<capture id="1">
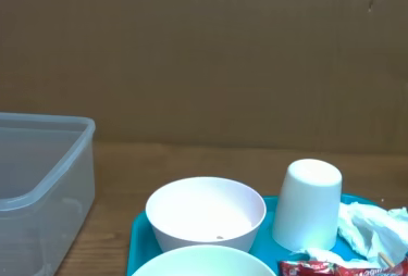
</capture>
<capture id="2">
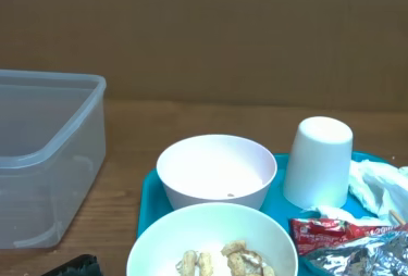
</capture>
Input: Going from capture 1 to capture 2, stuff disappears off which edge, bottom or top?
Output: top
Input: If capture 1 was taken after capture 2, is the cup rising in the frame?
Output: no
